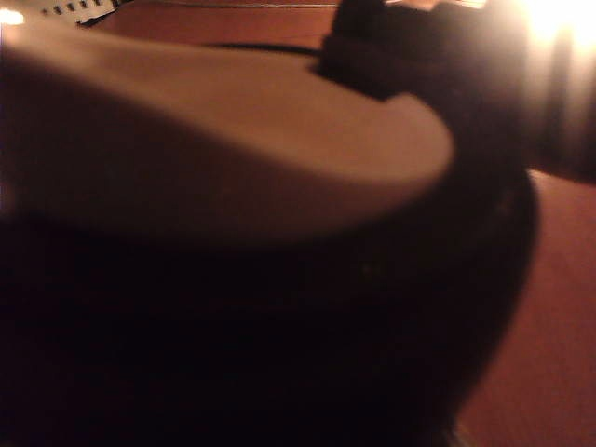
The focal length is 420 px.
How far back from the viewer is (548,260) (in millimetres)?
330

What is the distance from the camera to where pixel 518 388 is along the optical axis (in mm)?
242

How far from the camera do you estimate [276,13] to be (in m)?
0.998

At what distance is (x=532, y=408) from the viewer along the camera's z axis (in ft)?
0.762

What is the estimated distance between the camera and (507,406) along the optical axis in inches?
9.18

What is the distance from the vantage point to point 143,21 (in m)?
0.906

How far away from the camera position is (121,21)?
0.908 metres

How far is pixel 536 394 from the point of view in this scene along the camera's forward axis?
0.785 feet

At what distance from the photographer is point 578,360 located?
25.8 centimetres
